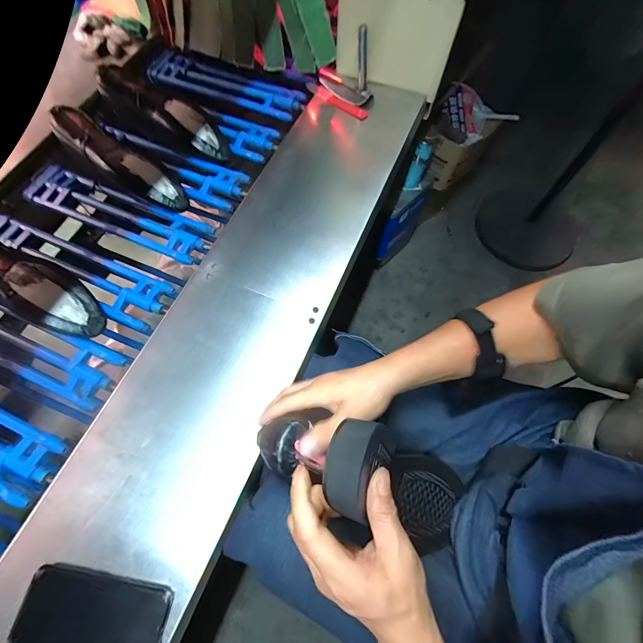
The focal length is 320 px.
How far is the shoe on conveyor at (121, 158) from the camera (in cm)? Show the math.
Opposite edges: (50, 114), (187, 209)
Real size ≈ 32.6 cm
Size in the image = √((187 - 50)² + (209 - 114)²) = 167 px
Distance from the camera = focal length · real size / size in the image = 320 · 32.6 / 167 = 62.5 cm
